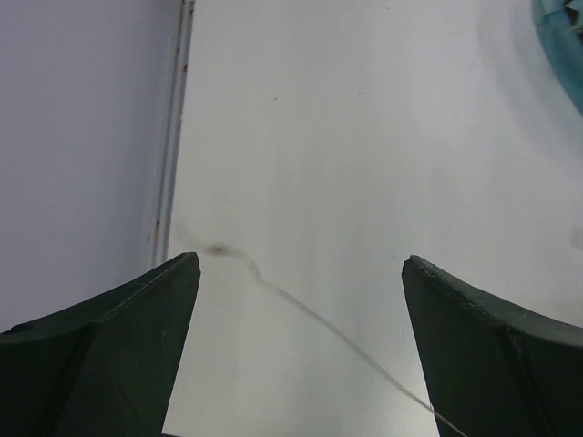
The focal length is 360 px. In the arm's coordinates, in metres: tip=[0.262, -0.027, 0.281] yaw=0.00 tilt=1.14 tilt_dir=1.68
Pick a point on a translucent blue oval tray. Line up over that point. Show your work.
Translucent blue oval tray: pixel (557, 17)
Going straight down, the gripper lands at: (360, 293)
Error right in the picture: about 0.198 m
Error up in the picture: about 0.237 m
Picture right, in the arm's axes = (cos(yaw), sin(yaw)) = (cos(0.00), sin(0.00)) = (1.000, 0.000)
Picture up, in the arm's axes = (-sin(yaw), cos(yaw)) = (0.000, 1.000)
Move = error right * picture right + error up * picture up = 0.198 * (1.000, 0.000) + 0.237 * (0.000, 1.000) = (0.198, 0.237) m
Target = tip + move = (0.262, -0.027) + (0.198, 0.237) = (0.460, 0.210) m
Length of the move = sqrt(0.198^2 + 0.237^2) = 0.309 m
Lined up before moving (within 0.02 m)? 0.309 >= 0.02, so no
